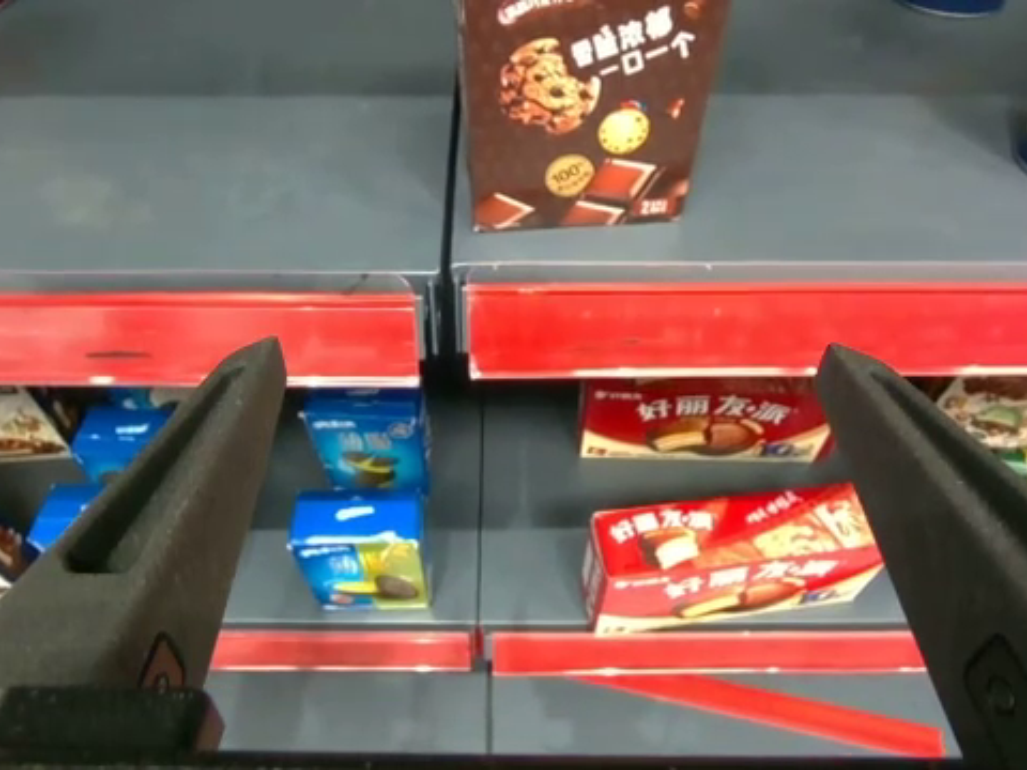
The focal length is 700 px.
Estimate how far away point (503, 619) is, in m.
0.624
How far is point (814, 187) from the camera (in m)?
0.336
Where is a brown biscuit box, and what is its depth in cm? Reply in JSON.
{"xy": [587, 71], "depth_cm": 25.6}
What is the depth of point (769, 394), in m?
0.643
